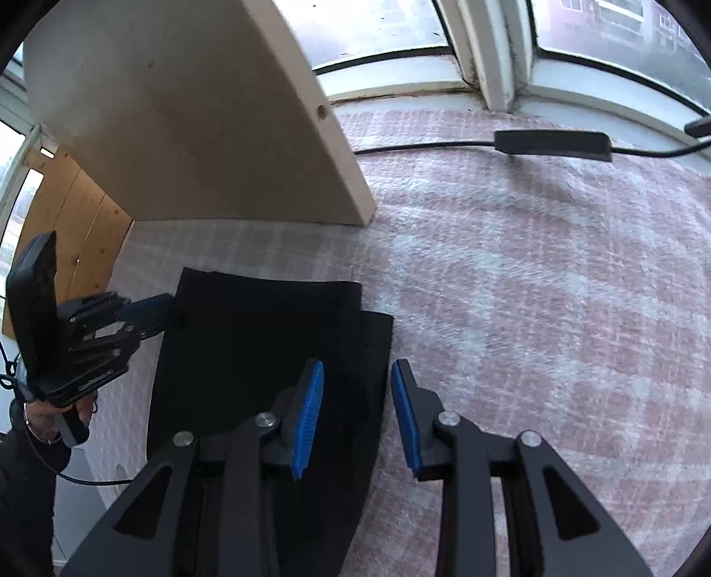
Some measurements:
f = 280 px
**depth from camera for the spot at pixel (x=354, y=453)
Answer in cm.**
11.9 centimetres.

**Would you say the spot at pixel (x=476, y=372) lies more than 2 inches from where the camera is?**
Yes.

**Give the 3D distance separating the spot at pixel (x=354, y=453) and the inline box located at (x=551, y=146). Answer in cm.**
They're about 18.1 centimetres apart.

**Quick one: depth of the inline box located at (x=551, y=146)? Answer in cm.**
Looks like 10.1 centimetres.

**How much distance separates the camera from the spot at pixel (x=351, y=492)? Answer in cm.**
About 11.3 centimetres.

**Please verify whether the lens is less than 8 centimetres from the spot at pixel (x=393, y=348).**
No.

